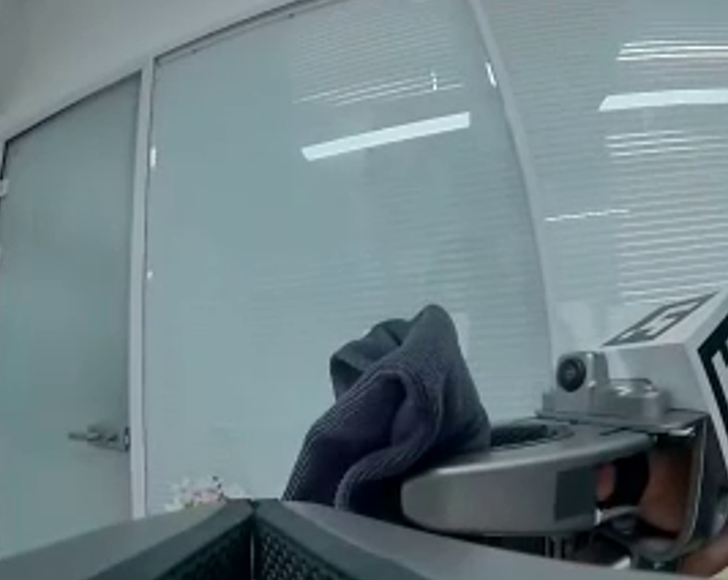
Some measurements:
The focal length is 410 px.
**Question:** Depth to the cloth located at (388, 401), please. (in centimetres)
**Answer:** 13.0

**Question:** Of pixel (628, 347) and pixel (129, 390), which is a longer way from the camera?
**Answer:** pixel (129, 390)

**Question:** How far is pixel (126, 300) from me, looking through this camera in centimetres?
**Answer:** 114.0

